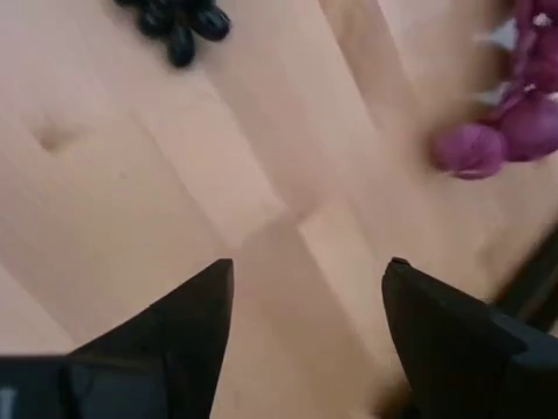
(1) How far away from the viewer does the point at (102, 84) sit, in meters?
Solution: 0.19
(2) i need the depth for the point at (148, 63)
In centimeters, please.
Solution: 20
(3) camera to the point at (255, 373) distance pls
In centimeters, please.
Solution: 25
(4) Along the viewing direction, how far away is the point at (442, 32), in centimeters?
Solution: 30
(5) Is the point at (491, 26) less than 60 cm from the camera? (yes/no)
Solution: Yes.
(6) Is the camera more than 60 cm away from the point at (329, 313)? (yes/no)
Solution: No.
